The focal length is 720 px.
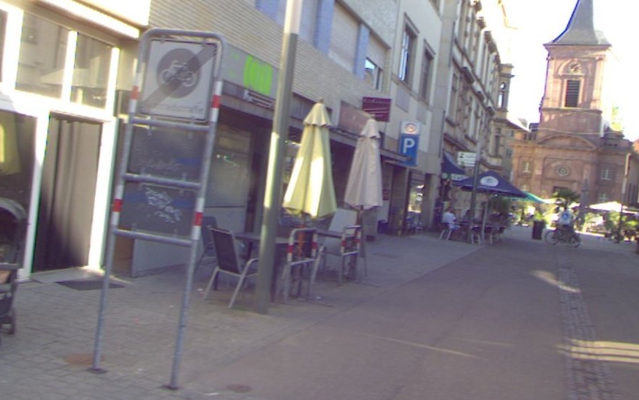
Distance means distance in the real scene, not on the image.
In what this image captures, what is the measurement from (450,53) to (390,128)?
9.58 metres

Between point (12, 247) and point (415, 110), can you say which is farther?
point (415, 110)

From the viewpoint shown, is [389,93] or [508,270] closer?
[508,270]

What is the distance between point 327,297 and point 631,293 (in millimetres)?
10732

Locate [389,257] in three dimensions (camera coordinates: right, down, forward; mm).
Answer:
(1808, 1408, 18686)

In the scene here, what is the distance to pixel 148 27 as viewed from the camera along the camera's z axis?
9452 mm

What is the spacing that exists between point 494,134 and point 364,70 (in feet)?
136

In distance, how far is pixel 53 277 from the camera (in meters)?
8.87

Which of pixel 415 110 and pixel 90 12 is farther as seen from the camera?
pixel 415 110

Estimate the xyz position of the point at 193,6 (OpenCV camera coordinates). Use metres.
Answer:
(-1.84, -2.72, 10.50)

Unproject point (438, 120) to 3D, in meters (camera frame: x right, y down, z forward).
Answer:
(5.16, -3.36, 31.41)

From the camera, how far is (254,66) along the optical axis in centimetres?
1107

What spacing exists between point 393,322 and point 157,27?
16.0 feet

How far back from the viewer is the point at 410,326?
357 inches

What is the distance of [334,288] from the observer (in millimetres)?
11522

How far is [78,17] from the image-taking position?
844 cm

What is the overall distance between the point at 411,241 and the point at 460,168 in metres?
11.9

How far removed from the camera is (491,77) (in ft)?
171

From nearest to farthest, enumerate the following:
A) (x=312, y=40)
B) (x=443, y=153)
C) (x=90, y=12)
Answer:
1. (x=90, y=12)
2. (x=312, y=40)
3. (x=443, y=153)

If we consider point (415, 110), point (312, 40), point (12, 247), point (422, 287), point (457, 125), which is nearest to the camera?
point (12, 247)

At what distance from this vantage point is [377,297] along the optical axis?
1129 cm

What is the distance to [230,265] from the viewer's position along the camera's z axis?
8.78 meters

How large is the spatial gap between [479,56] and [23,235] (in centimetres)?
4185
